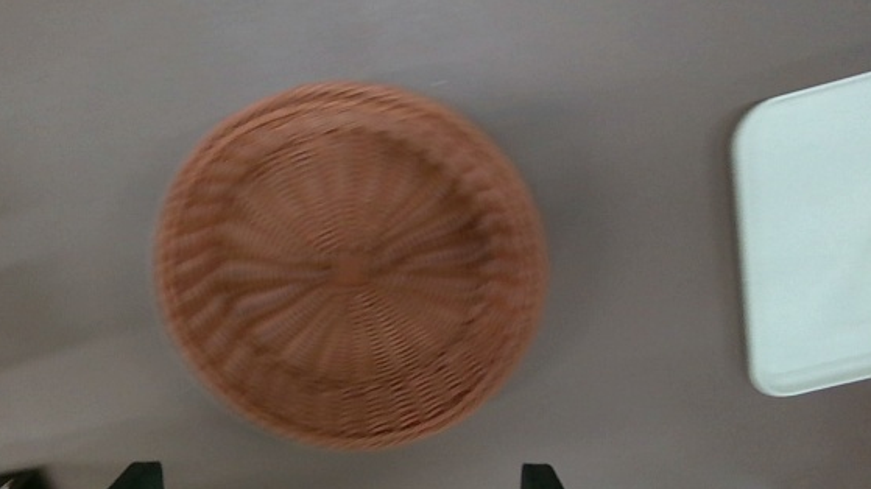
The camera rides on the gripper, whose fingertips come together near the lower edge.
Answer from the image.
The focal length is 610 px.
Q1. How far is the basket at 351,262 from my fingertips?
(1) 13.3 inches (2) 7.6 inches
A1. 1

